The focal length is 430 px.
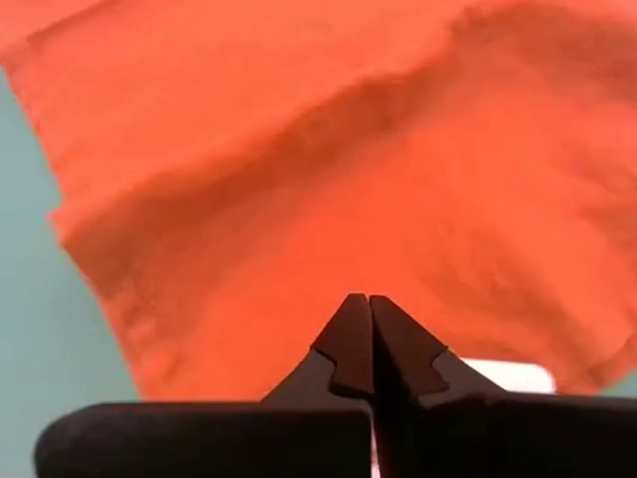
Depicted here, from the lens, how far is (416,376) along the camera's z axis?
2.57 inches

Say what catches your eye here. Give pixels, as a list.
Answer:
- cloth [356, 198]

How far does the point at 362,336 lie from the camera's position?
0.08m

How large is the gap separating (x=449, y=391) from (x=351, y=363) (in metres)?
0.02

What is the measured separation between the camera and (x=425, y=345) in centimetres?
7.6

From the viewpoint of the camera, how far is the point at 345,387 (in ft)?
0.20

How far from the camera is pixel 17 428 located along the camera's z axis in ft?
0.54

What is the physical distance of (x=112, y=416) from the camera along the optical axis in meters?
0.04

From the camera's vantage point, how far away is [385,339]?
0.08 meters

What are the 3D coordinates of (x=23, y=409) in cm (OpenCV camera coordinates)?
(-11.3, 6.5, 16.5)

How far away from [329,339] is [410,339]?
1.5cm

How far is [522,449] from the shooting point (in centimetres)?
3.6

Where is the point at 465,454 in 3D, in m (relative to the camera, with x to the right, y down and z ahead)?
(0.016, 0.023, 0.046)
